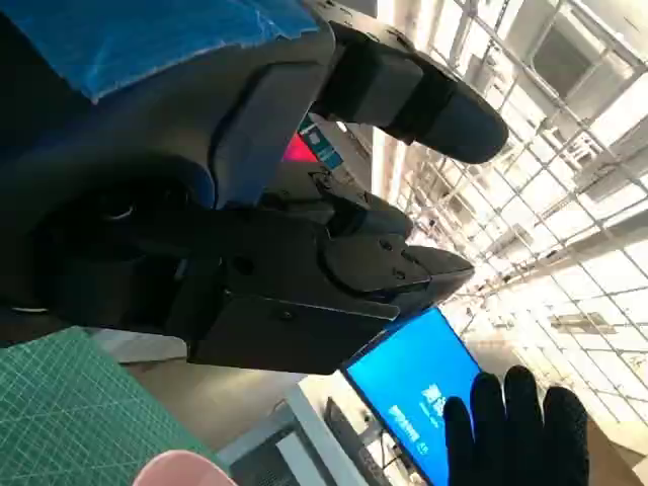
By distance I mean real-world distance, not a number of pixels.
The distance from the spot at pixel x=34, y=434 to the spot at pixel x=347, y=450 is 0.867 m.
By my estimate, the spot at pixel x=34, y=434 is 0.306 m from the camera.
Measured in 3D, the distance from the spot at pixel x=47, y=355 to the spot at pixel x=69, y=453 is 0.095 m.
